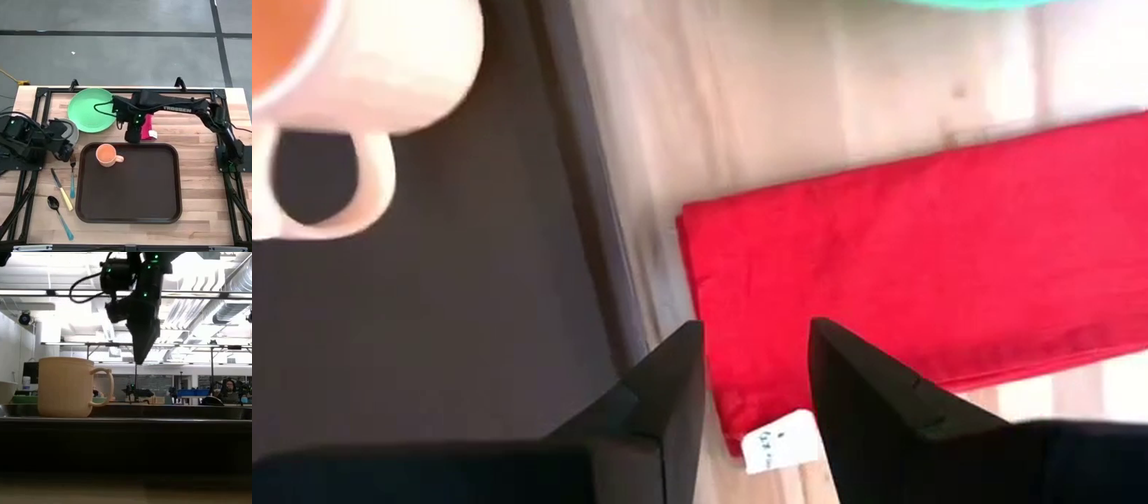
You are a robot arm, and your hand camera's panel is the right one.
Tell me how far it is between point (409, 321) and the folded red napkin at (935, 256).
A) 43.0 inches
B) 20.2 inches
C) 91.3 inches
D) 9.5 inches
D) 9.5 inches
what depth is the folded red napkin at (935, 256) at
A) 5.1 inches
B) 1.9 inches
C) 8.3 inches
D) 3.1 inches
C) 8.3 inches
Checking: how far is point (1145, 317) from my camera right now?
A) 5.3 inches
B) 13.6 inches
C) 3.3 inches
D) 8.5 inches
D) 8.5 inches
I'm wondering how far point (1034, 362) is from point (776, 373).
A) 2.3 inches
B) 3.3 inches
C) 1.5 inches
D) 4.9 inches
D) 4.9 inches
Based on this photo, what's the distance between point (1145, 317) and point (806, 406)?
A) 9.9 inches
B) 14.9 inches
C) 6.5 inches
D) 22.5 inches
C) 6.5 inches
